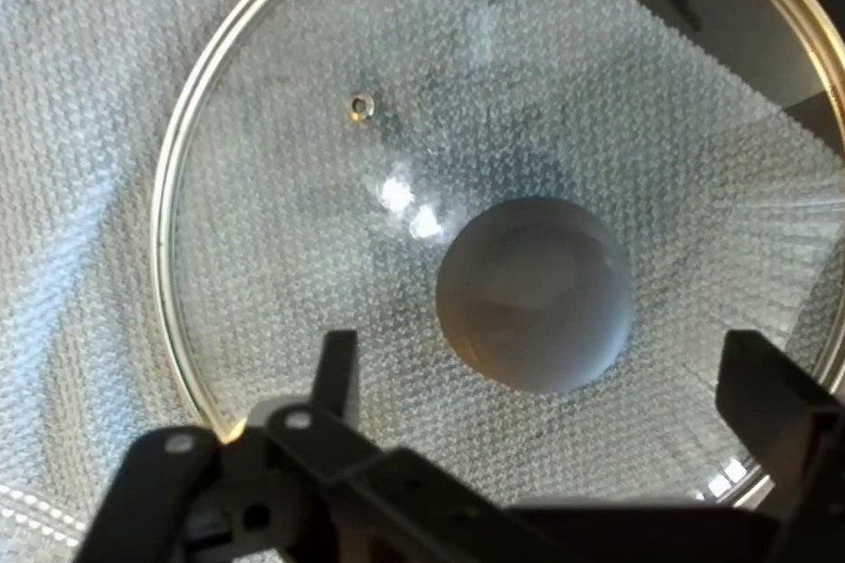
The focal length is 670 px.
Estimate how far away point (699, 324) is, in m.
0.260
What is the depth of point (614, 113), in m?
0.241
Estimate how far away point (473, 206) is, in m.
0.247
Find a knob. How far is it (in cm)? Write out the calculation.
Pixel: (536, 297)
Edges: (435, 296), (631, 296)
Size in the image = 631 - 435 = 196 px
True size ~ 5.9 cm
Depth = focal length * true size / size in the image = 670 * 5.9 / 196 = 20.2 cm
